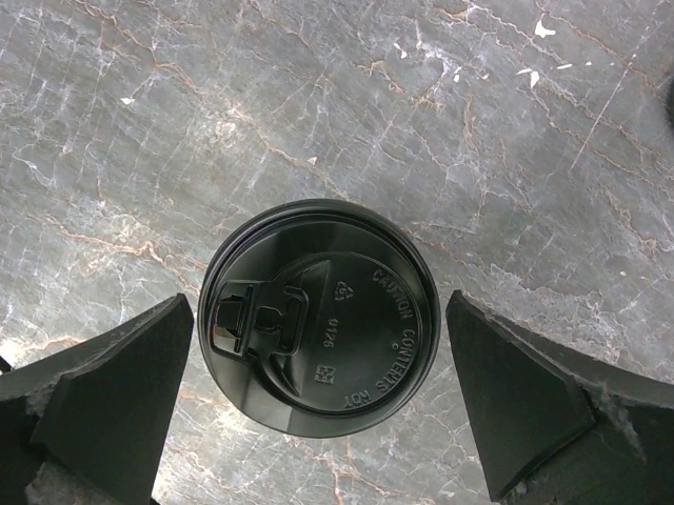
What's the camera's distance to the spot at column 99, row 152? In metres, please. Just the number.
0.247
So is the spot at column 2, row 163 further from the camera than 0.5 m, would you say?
no
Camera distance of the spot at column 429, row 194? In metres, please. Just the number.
0.256
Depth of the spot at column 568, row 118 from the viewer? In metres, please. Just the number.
0.254
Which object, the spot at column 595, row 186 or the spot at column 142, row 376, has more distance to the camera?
spot at column 595, row 186
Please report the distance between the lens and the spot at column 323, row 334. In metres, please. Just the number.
0.159
